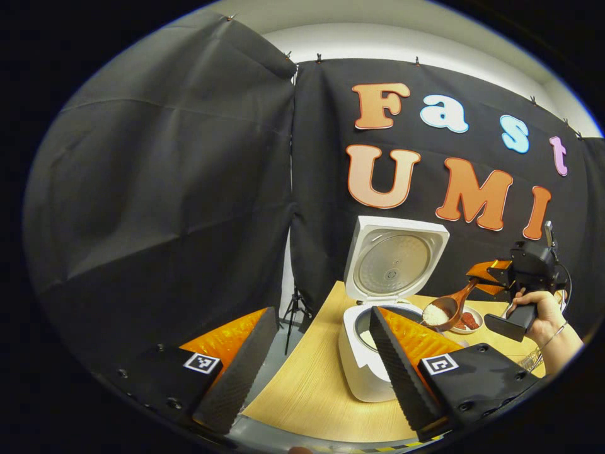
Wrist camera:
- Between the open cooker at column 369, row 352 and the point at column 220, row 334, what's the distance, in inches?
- My estimate is 13.1 inches.
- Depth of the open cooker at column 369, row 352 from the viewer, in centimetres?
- Depth: 30.3 centimetres.
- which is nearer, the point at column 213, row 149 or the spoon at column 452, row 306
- The spoon at column 452, row 306 is nearer.
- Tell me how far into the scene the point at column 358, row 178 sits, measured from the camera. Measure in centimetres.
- The depth is 88.2 centimetres.
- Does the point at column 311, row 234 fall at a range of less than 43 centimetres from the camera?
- no
